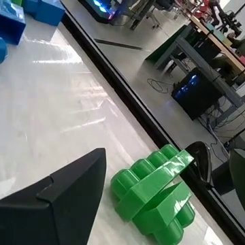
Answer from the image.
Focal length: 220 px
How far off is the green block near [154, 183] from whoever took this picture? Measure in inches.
Somewhere near 8.5 inches.
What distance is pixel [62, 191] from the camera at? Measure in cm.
I'd estimate 6.5 centimetres.
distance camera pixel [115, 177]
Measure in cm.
It's about 21.4 centimetres away.
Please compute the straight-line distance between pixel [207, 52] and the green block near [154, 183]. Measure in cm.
Somewhere around 304.0 centimetres.
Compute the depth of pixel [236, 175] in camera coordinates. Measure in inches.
The depth is 3.7 inches.
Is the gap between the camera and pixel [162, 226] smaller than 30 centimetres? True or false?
True.
